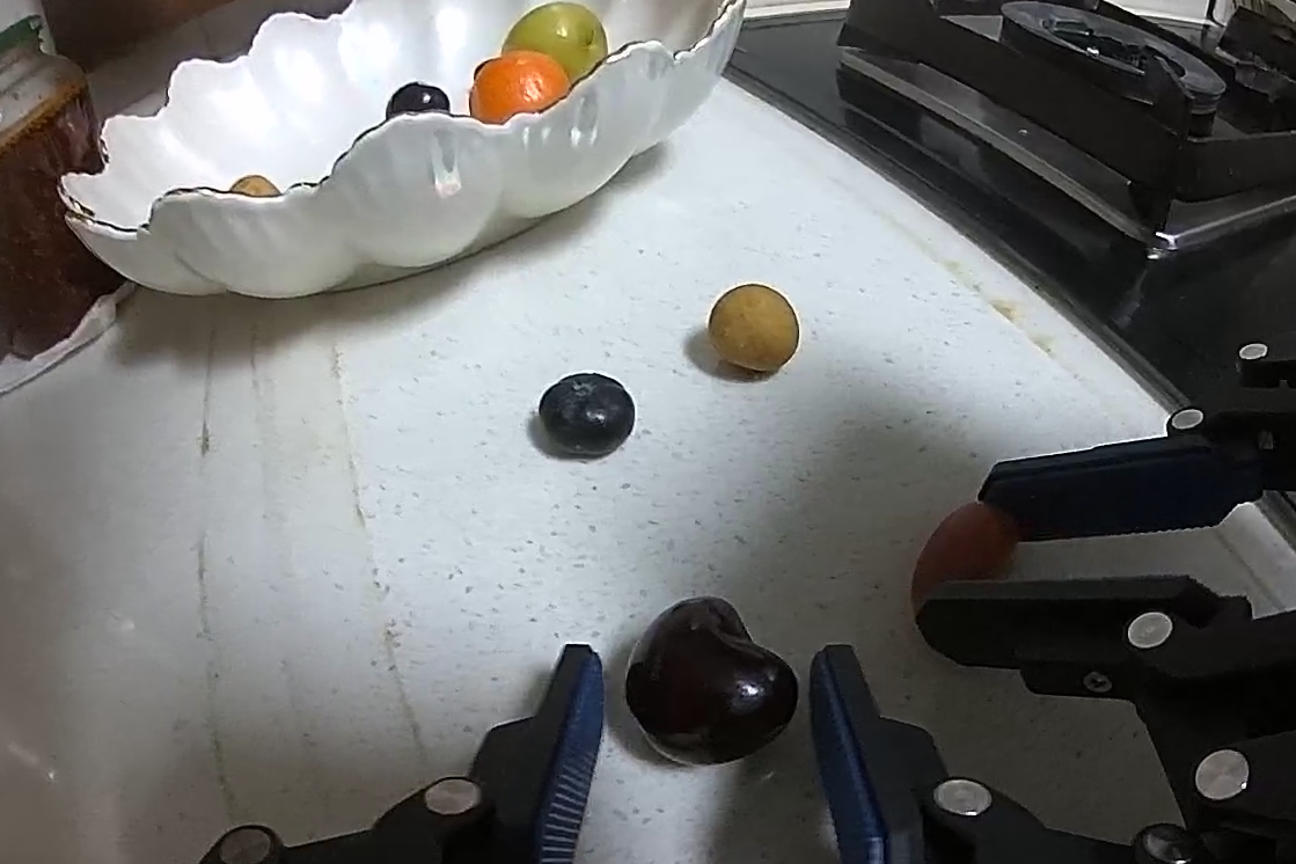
Between the white scalloped dish at pixel (375, 199) and the dark cherry at pixel (703, 690), the one more in the foreground is the dark cherry.
The real-world width of the dark cherry at pixel (703, 690) is close to 1 in.
